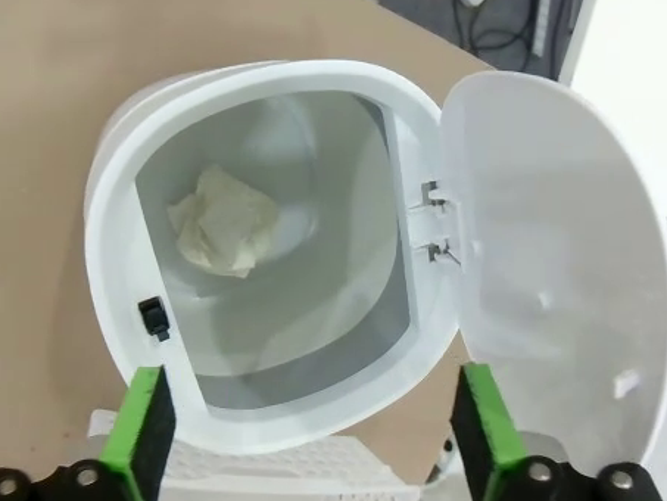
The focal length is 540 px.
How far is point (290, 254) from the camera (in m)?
0.31
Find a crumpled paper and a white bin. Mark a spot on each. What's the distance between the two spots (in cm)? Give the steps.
Crumpled paper: pixel (224, 221), depth ≈ 26.9 cm
White bin: pixel (121, 202), depth ≈ 14.4 cm
Difference in the image plane ≈ 0.7 cm
Depth difference = 26.9 - 14.4 = 12.5 cm
Distance = √(difference in the image plane² + depth difference²) = √(0.7² + 12.5²) = 12.5 cm
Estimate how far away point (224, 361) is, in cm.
31.5
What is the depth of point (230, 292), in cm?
30.4
